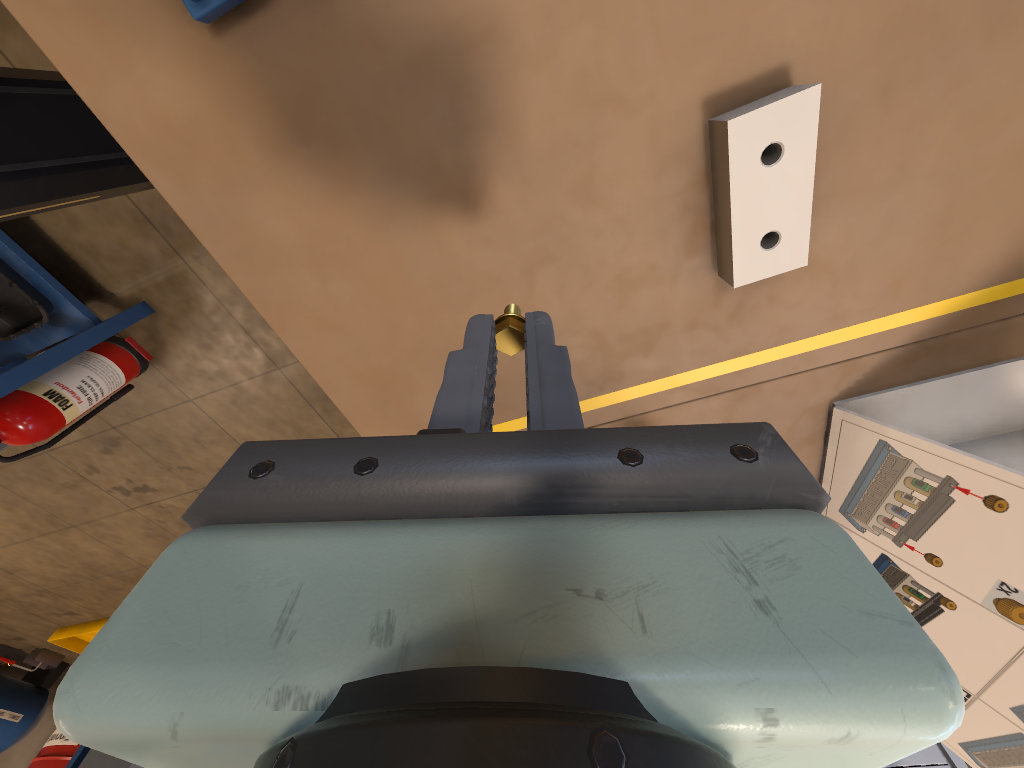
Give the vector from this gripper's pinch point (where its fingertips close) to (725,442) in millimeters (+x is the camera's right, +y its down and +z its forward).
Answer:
(41, 33, -90)

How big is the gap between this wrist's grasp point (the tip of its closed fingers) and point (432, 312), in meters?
0.12

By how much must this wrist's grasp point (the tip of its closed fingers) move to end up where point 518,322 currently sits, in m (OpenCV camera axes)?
(0.003, -0.004, -0.003)

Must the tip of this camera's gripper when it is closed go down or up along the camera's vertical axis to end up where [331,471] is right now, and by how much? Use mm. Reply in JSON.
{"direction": "down", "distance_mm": 38}

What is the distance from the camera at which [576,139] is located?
203 mm

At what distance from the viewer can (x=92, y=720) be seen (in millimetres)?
45

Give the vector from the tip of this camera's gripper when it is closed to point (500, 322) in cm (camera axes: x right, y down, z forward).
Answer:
(-0.4, -0.5, -0.1)

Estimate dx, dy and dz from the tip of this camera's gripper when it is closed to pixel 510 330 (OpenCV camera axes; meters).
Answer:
(0.000, 0.000, -0.008)

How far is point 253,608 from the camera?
5.2 cm

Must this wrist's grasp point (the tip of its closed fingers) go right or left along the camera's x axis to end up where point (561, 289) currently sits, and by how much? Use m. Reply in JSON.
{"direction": "right", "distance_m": 0.033}

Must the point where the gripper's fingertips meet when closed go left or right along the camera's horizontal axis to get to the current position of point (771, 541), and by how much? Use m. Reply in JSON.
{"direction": "right", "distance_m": 0.038}

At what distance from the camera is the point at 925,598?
328mm

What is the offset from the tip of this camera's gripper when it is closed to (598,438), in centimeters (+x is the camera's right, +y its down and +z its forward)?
(1.8, 3.2, -8.7)

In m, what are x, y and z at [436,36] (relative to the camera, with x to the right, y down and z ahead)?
(-0.036, -0.164, 0.179)

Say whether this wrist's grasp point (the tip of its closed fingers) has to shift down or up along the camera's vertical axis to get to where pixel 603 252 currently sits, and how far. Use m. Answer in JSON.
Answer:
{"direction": "up", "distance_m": 0.061}

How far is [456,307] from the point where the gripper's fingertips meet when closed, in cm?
10.9

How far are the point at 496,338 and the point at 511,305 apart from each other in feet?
0.09

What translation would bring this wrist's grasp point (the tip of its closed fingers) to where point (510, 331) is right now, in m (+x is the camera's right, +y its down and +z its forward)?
(0.000, 0.000, -0.007)
